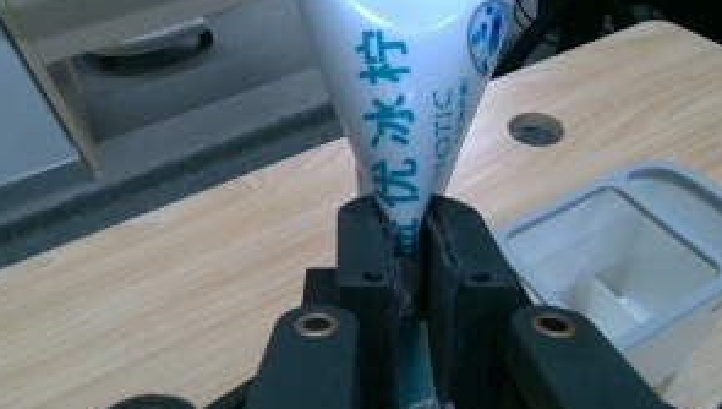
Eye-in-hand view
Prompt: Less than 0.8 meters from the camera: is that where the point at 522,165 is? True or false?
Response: True.

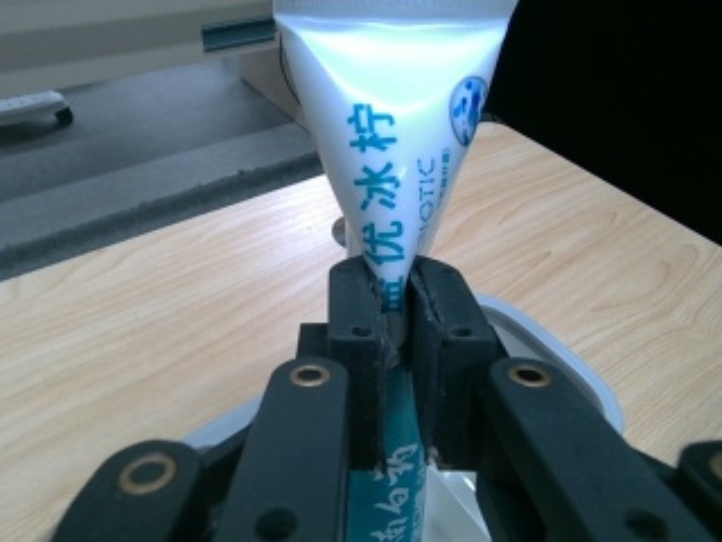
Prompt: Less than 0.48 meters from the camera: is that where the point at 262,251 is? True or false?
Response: True.

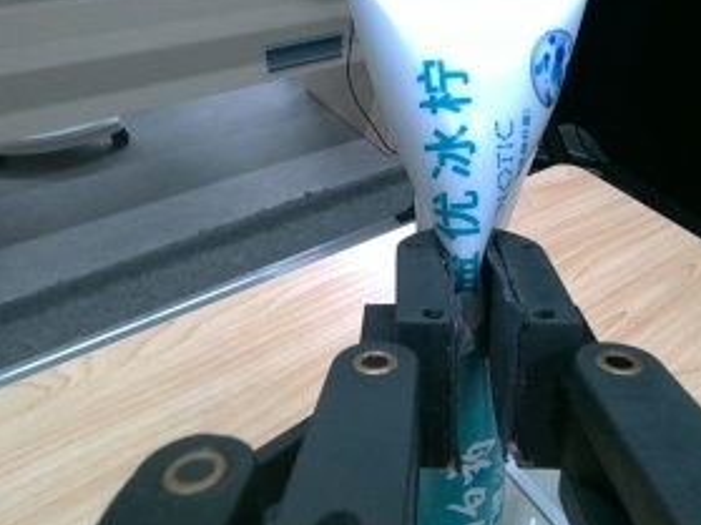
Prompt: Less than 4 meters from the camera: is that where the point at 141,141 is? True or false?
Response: True.

